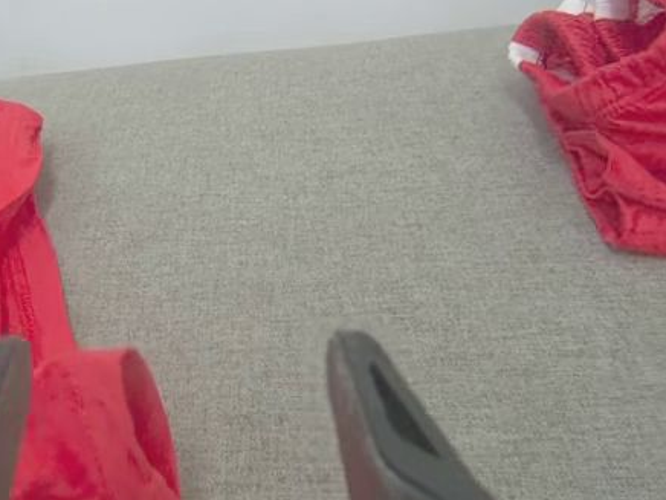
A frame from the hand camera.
Please compare point (533, 393) and point (126, 179) and say which is nearer to the camera.
Closer: point (533, 393)

Which of point (16, 285) and point (92, 217) is at the greater distance from the camera?
That's point (92, 217).

What's the depth of point (193, 350) in this frame?
Looks like 230 millimeters.

How far off is point (315, 198) from whoever took this picture?
Approximately 294 millimeters.

Checking: how far is point (663, 274) from my camera right now?
Its depth is about 258 millimeters.

